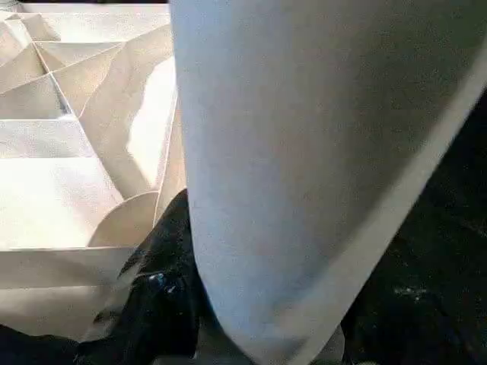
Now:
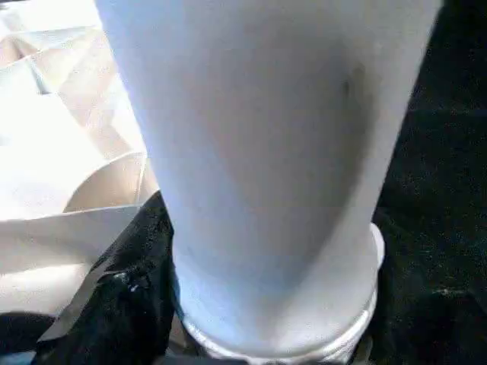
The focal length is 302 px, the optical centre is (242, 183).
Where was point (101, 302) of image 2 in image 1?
on the gripper
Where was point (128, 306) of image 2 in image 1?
on the gripper
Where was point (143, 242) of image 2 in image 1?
on the gripper
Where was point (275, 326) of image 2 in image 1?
out of view
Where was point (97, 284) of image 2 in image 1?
on the gripper
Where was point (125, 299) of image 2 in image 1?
on the gripper
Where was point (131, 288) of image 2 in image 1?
on the gripper
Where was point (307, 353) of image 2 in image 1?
out of view
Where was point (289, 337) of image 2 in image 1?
out of view
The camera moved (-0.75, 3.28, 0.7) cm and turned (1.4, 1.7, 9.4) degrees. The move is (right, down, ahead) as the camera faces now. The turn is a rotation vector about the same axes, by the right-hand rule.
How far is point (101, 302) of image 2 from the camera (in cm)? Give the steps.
In image 1: it moves with the camera, so can't triangulate
Depth: about 6.2 cm
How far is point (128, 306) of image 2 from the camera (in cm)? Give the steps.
In image 1: it moves with the camera, so can't triangulate
Depth: about 6.7 cm
